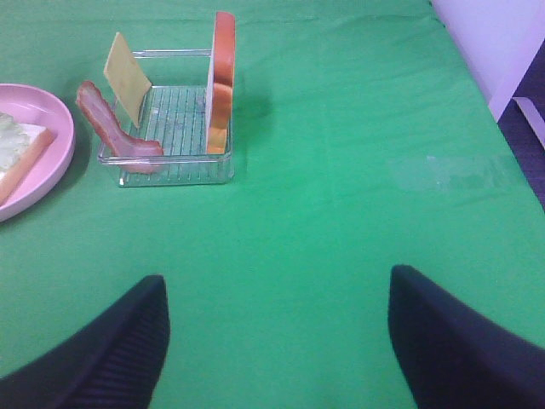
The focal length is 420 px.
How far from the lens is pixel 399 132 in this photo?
0.523 meters

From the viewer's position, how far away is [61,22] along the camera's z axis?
0.654m

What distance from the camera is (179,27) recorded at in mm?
655

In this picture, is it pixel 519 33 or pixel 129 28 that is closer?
pixel 519 33

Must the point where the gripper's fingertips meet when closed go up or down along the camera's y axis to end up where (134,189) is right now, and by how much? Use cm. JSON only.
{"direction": "up", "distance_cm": 3.1}

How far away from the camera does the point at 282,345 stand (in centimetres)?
35.7

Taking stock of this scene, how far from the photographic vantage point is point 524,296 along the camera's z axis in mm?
392

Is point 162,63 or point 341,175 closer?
point 341,175

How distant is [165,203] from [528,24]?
1.527ft

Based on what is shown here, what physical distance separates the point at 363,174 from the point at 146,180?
0.786ft

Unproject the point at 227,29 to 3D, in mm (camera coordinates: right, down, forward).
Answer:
(-43, -154, 412)

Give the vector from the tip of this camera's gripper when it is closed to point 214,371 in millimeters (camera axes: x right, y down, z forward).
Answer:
(-47, 115, 223)

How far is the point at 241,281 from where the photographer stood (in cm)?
39.2

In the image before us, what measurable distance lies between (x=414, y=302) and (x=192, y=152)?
1.374 feet

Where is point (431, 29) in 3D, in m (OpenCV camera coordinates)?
(0.248, -0.249, 0.670)

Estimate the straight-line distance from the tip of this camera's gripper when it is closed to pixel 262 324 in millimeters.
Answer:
262

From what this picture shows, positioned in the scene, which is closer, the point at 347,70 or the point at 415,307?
the point at 415,307

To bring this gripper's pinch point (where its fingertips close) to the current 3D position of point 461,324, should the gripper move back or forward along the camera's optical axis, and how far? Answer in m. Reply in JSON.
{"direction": "back", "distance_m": 0.035}

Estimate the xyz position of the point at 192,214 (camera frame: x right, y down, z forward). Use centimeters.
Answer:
(-8.2, 2.6, 43.9)

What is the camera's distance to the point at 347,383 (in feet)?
1.117

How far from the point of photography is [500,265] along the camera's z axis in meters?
0.411

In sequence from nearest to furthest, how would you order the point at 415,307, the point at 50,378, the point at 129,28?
the point at 50,378, the point at 415,307, the point at 129,28

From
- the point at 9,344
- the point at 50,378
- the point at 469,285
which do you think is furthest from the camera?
the point at 469,285

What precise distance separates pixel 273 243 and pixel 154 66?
32.8 centimetres

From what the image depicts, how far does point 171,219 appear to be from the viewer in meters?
0.434

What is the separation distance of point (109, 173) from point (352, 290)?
27.3 centimetres

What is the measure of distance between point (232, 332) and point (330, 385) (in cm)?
9.0
